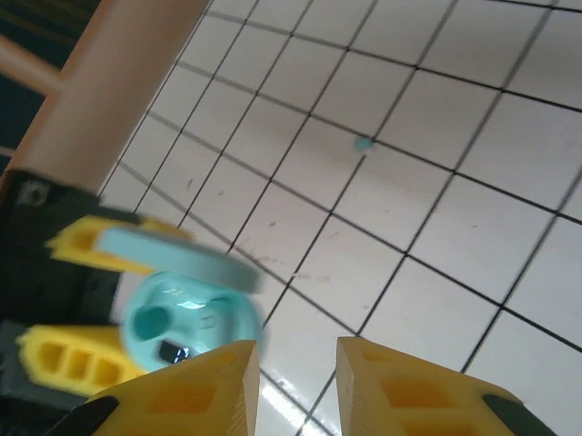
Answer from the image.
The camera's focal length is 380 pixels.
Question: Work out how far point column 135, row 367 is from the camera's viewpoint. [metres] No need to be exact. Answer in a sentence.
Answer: The estimated depth of point column 135, row 367 from the camera is 0.14m.

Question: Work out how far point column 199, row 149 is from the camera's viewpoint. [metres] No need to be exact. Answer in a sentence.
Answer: The estimated depth of point column 199, row 149 from the camera is 0.57m.

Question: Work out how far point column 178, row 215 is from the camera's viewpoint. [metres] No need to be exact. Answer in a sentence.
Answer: The estimated depth of point column 178, row 215 from the camera is 0.56m.

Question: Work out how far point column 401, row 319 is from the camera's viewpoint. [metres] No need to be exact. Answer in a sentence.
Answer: The estimated depth of point column 401, row 319 from the camera is 0.38m.

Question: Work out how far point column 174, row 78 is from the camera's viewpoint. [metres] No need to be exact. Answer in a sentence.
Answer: The estimated depth of point column 174, row 78 from the camera is 0.64m.

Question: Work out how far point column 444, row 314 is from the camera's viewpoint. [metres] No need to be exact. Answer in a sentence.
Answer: The estimated depth of point column 444, row 314 from the camera is 0.37m.

